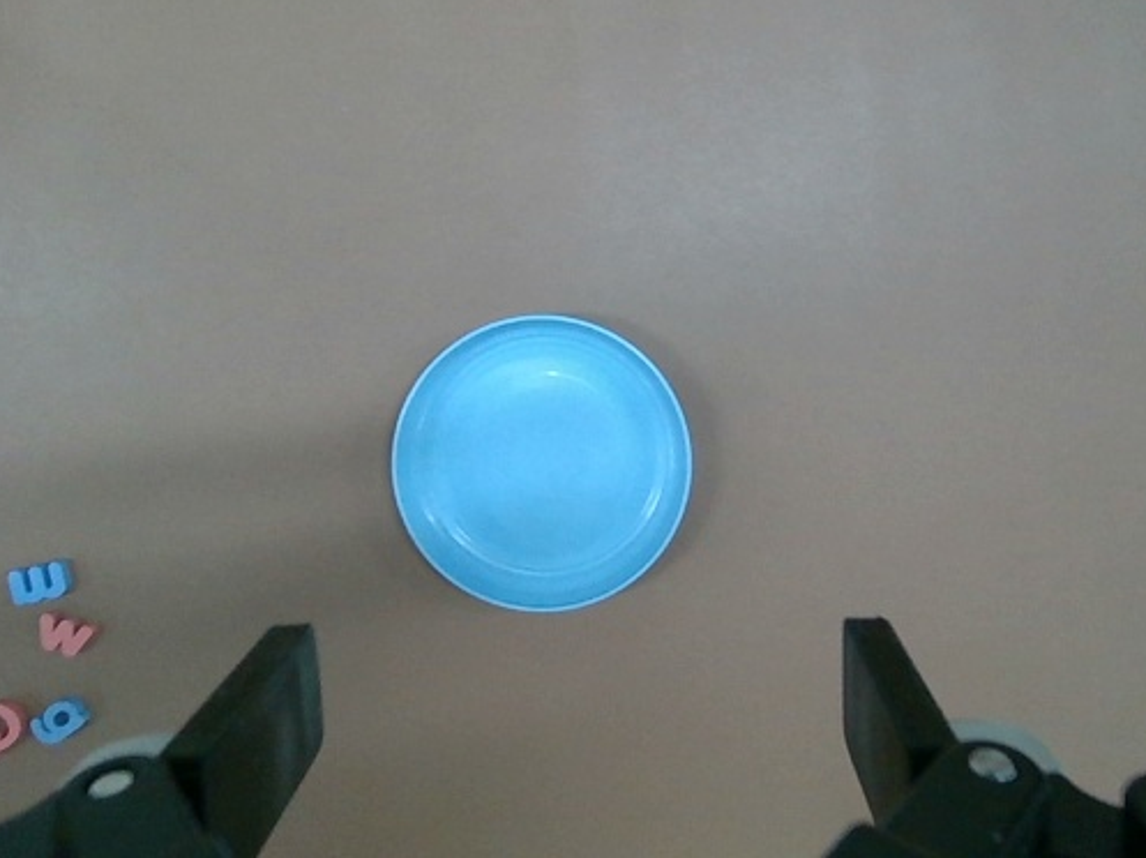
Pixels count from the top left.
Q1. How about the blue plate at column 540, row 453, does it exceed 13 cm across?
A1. Yep.

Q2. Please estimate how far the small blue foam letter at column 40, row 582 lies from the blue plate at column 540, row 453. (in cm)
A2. 35.4 cm.

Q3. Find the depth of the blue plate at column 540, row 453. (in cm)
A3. 60.6 cm.

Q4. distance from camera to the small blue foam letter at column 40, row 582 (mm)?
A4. 604 mm.

